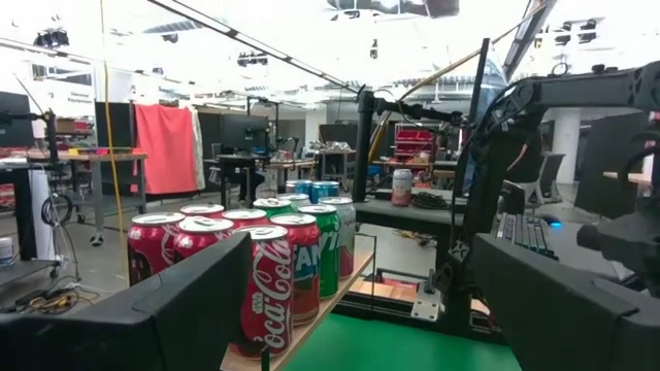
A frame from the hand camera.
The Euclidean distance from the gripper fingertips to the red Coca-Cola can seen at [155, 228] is 31.6 centimeters.
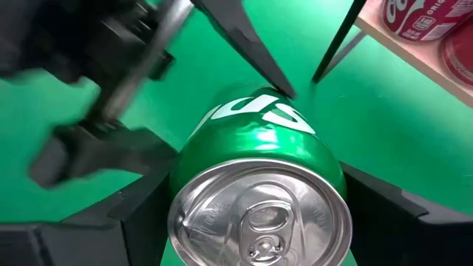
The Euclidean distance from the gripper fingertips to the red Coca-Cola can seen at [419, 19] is 20.4 centimeters.
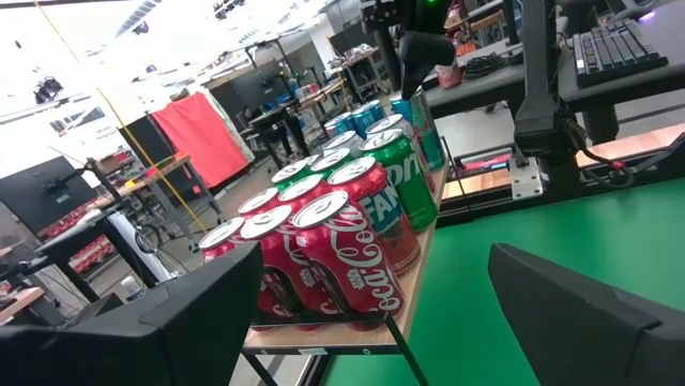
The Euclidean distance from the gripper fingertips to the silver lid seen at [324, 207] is 18.9 centimeters.
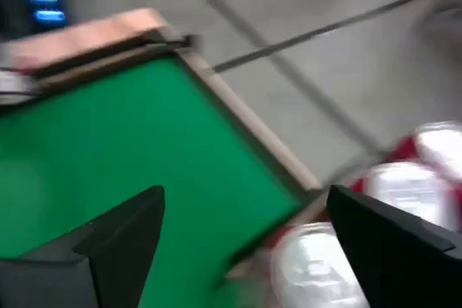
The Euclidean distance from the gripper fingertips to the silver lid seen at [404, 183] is 13.0 centimeters.
